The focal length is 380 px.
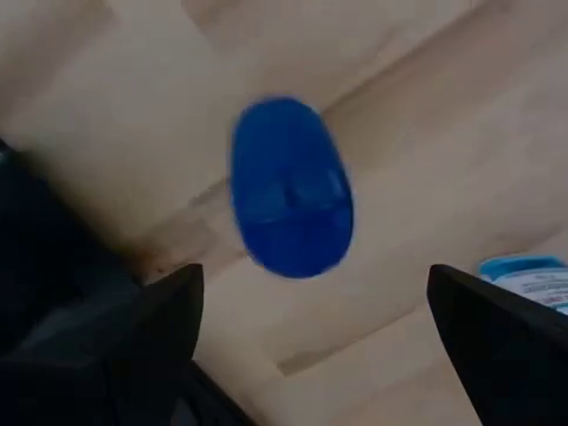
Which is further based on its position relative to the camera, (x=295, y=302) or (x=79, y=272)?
(x=295, y=302)

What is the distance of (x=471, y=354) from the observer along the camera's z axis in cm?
8.6

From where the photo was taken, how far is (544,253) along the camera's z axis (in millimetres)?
233

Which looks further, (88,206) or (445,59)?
(88,206)

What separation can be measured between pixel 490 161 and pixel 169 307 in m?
0.198

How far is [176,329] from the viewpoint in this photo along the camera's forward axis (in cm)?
8.5

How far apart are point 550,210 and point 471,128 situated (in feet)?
0.240

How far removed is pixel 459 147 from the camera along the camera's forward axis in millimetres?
210

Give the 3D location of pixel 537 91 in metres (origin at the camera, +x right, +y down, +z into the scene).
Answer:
(0.133, -0.064, 0.200)

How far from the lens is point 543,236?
0.229 m

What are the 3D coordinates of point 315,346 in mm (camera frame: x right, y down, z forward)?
(21, 90, 257)

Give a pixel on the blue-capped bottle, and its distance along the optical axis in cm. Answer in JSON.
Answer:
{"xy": [561, 289], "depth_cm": 18.6}

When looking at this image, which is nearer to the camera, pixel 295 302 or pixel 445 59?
pixel 445 59

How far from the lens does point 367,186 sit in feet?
0.712

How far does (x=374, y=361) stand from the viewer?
0.262m

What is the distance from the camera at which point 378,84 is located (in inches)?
7.78

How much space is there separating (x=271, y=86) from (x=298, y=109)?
0.070m

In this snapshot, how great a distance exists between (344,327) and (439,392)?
0.303ft
